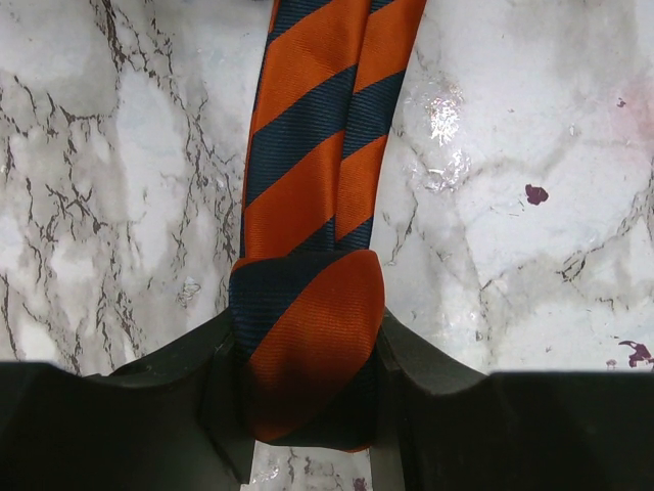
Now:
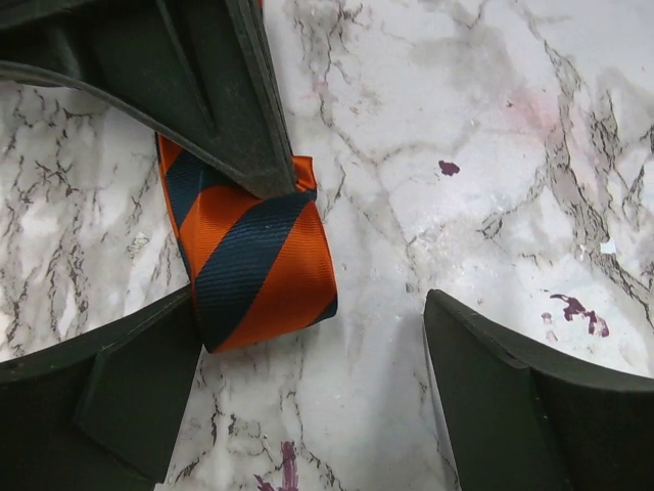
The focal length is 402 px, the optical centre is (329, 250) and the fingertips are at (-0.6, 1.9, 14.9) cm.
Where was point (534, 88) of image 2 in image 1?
out of view
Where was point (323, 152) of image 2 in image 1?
[392, 174]
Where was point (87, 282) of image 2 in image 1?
[142, 334]
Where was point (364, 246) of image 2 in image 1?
[436, 290]
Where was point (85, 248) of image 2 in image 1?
[131, 295]
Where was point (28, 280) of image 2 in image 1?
[78, 333]
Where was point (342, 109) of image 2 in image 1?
[416, 110]
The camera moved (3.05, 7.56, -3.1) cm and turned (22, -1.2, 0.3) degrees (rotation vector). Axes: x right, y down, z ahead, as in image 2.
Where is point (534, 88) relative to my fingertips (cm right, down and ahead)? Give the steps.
In image 1: out of view, so can't triangulate
Estimated depth ≈ 20.0 cm
Right of the camera ≈ 10.3 cm
Down from the camera ≈ -8.2 cm
Offset = (right, down, depth) - fingertips = (10.3, -8.2, 20.0) - (-0.6, 1.9, 14.9) = (10.9, -10.1, 5.1) cm
Between the fingers? no
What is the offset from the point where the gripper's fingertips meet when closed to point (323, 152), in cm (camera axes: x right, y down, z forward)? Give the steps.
In image 1: (392, 174)
Lens distortion: small
Without the rotation = (392, 174) rotated by (-22, 1.2, -0.3) degrees = (401, 330)
Parallax in y = 330 - 152 = 178 px
Pixels from centre = 330 - 250 = 80 px
Depth = (focal length × move down - pixels from centre × move ahead) / parallax = (402 × 7.56 - 80 × (-3.1)) / 178 = (3039.12 - (-248)) / 178 = 3287.12 / 178 = 18.5 cm
Right of the camera = (x - centre x) × depth / focal length = (323 - 329) × 18.5 / 402 = -0.3 cm
Down from the camera = (y - centre y) × depth / focal length = (152 - 250) × 18.5 / 402 = -4.5 cm
Offset = (right, down, depth) - fingertips = (-0.3, -4.5, 18.5) - (-0.6, 1.9, 14.9) = (0.3, -6.4, 3.6) cm
Between the fingers? no
